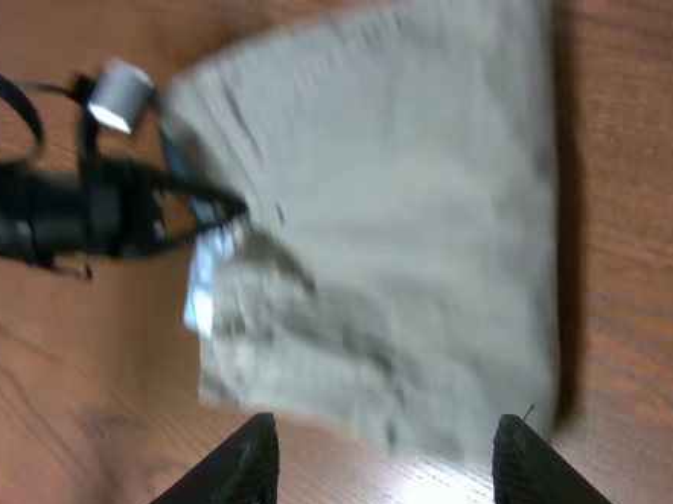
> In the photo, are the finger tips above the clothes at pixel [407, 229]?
No
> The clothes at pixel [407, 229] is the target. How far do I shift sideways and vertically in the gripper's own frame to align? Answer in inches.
Right by 0.5 in, down by 1.5 in
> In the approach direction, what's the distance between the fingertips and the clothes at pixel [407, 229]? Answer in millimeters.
235 mm
